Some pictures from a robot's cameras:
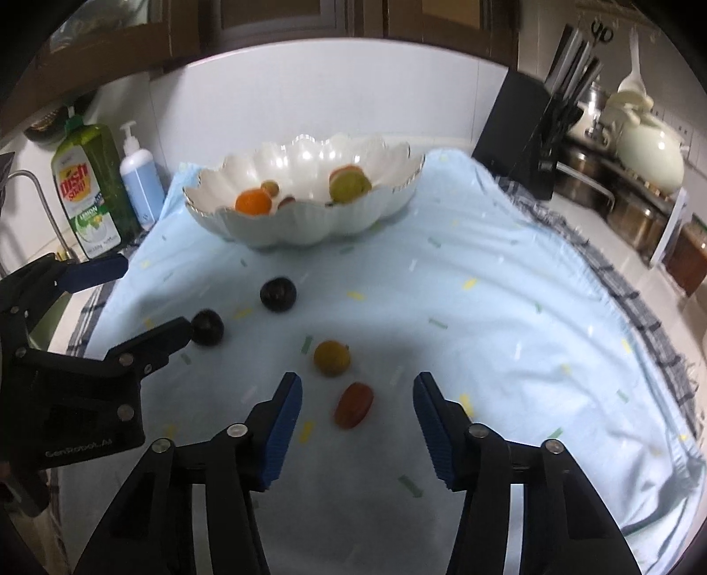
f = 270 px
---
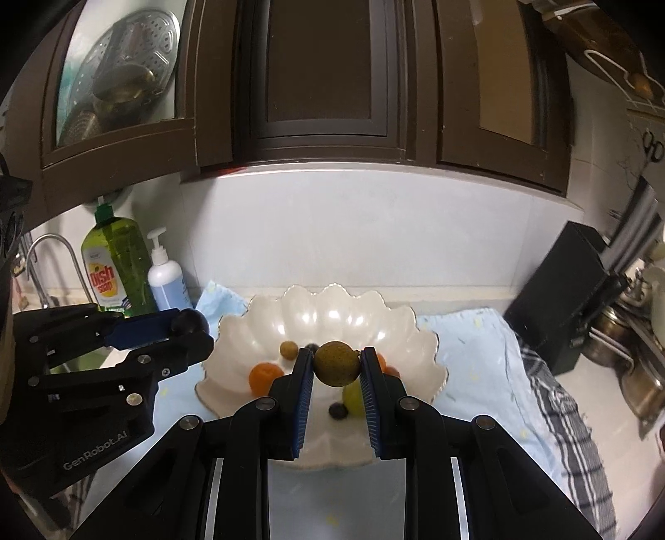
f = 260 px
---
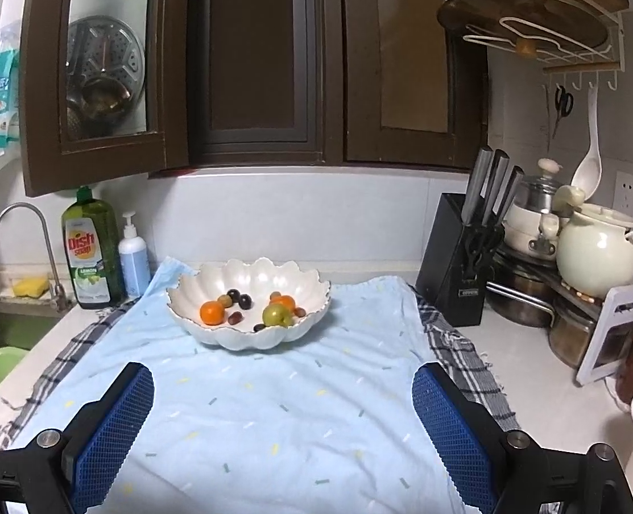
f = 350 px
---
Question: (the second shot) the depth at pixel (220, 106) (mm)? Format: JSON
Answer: {"value_mm": 270}

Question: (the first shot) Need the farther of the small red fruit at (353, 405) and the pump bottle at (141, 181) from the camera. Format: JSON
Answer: {"value": "pump bottle"}

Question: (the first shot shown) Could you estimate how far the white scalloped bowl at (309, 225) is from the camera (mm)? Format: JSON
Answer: {"value_mm": 214}

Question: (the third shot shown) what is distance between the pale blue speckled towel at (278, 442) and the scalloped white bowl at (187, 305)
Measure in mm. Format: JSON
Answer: {"value_mm": 337}

